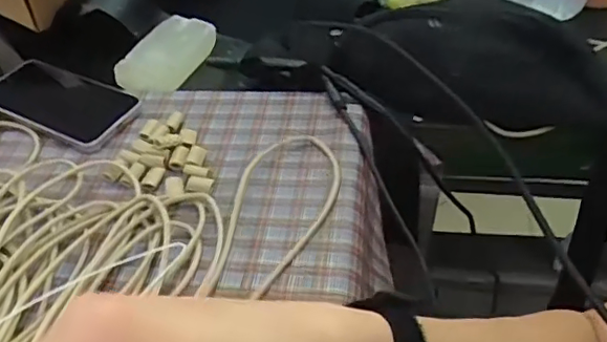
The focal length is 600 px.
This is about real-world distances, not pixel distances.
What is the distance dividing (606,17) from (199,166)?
533mm

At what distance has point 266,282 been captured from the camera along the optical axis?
0.398 meters

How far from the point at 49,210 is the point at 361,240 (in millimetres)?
236

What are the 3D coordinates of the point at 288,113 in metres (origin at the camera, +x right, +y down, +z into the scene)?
(-0.013, -0.050, 0.524)

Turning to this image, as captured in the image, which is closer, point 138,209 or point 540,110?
point 138,209

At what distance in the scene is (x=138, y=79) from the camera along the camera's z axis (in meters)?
0.624

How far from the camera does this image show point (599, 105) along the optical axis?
548 mm

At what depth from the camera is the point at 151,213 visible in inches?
17.40

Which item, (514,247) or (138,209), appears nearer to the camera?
(138,209)

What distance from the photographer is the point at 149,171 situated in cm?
48.0

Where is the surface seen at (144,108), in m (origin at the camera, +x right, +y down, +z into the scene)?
(-0.146, -0.057, 0.546)

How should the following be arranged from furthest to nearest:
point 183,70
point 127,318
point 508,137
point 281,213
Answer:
point 183,70 > point 508,137 > point 281,213 > point 127,318

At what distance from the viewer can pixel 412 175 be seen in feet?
2.326

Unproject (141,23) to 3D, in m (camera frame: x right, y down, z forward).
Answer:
(-0.182, -0.165, 0.662)

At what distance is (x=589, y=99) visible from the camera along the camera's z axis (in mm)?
549

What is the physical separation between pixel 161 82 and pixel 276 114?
0.573 feet

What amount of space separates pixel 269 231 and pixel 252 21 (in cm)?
54.9

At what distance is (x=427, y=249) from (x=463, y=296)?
0.163 metres

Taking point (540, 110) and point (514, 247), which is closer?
point (540, 110)

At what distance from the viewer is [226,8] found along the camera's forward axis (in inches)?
35.39

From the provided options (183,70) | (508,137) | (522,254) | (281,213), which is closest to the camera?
(281,213)

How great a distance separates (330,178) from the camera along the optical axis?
1.506 feet

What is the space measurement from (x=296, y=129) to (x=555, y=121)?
0.769 feet
